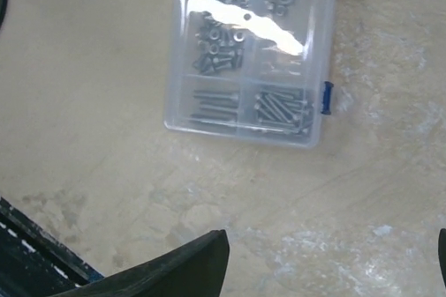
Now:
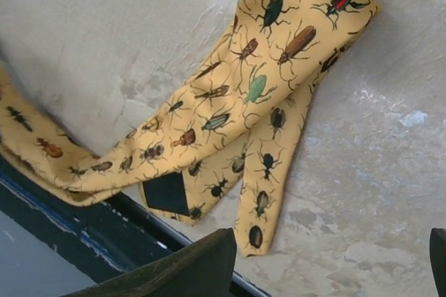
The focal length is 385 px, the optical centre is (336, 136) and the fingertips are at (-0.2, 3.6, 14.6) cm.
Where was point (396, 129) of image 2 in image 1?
[371, 236]
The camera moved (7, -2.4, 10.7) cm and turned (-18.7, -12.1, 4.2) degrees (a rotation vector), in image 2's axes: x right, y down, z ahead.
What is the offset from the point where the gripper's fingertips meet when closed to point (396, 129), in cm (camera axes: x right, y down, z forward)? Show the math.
In image 1: (371, 236)
Lens distortion: small
Without the rotation = (371, 236) rotated by (18.7, 12.1, -4.2) degrees = (457, 103)
Parallax in x = 457 - 396 = 61 px
Pixels from centre = 457 - 336 = 121 px
Depth = (focal length × move right - pixels from centre × move ahead) / parallax = (385 × 7 - 121 × 10.7) / 61 = (2695 - 1294.7) / 61 = 1400.3 / 61 = 23.0 cm
Right of the camera = (x - centre x) × depth / focal length = (396 - 336) × 23.0 / 385 = 3.6 cm
Down from the camera = (y - centre y) × depth / focal length = (129 - 136) × 23.0 / 385 = -0.4 cm
Offset = (right, down, depth) - fingertips = (3.6, -0.4, 23.0) - (-0.2, 3.6, 14.6) = (3.8, -4.0, 8.4) cm
Would closing now pinch that exact spot? no
